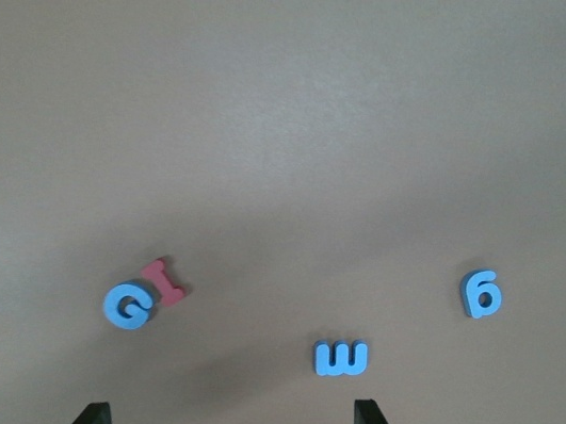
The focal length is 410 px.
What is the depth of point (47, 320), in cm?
28.3
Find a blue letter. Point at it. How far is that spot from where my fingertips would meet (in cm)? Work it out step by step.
Where the fingertips would meet: pixel (234, 407), depth ≈ 16.4 cm
Blue letter: pixel (132, 314), depth ≈ 27.9 cm
Ahead = object depth - fingertip depth = 27.9 - 16.4 = 11.5 cm
Right of the fingertips ≈ -7.6 cm
Down from the fingertips ≈ -2.1 cm
Straight-line distance = √(ahead² + right² + down²) = √(11.5² + (-7.6)² + (-2.1)²) = 13.9 cm
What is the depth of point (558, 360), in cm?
30.6
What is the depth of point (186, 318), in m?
0.288
